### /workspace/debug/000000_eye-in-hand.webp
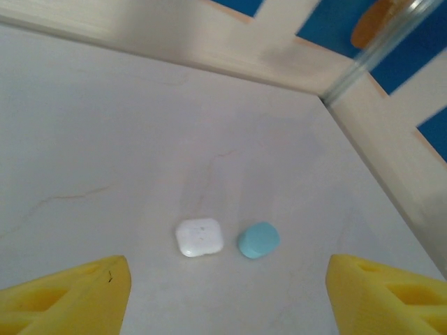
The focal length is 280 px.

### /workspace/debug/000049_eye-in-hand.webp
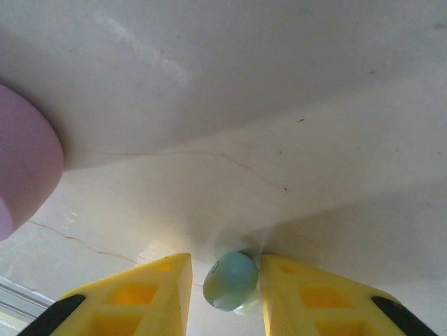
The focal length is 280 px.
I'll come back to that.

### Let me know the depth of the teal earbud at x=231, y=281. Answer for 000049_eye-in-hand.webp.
82 mm

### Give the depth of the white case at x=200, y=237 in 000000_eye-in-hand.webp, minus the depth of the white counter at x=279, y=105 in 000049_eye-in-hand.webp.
267 mm

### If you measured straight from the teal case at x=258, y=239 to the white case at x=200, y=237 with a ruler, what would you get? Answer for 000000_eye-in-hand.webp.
82 mm

